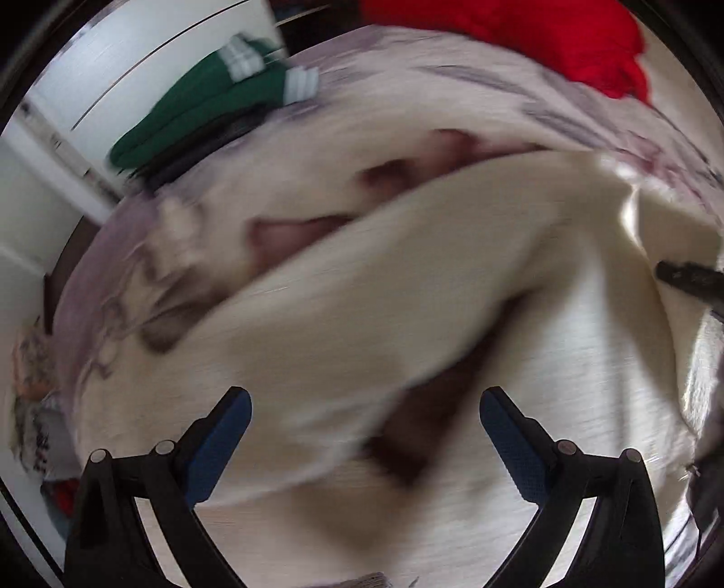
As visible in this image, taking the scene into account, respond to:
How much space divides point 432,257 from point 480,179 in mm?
98

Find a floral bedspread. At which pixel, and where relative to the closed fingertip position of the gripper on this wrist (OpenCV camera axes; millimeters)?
(452,91), offset (123, -330, 151)

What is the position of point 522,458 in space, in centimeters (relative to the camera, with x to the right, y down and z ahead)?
(5.3, 5.1, 7.1)

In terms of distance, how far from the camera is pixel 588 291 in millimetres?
169

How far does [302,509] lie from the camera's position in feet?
0.482

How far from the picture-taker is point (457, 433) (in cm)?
15.2

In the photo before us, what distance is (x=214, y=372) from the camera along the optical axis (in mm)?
188

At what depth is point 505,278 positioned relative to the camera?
0.184 meters

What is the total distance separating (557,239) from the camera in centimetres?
18.6

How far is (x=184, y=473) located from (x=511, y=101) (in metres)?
0.463

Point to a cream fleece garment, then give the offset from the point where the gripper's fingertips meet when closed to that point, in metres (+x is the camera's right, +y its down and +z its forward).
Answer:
(407, 289), offset (0.032, -0.046, 0.061)

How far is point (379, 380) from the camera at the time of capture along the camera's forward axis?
0.570 ft

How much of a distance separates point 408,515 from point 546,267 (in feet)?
0.666

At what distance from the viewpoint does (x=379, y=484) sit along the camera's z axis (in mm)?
148

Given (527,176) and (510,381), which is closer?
(510,381)

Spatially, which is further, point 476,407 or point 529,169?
point 529,169

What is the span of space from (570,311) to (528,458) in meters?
0.150

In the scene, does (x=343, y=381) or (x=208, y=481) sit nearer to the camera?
(x=208, y=481)

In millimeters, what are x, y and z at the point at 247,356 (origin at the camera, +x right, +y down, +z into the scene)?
(-86, 38, 192)
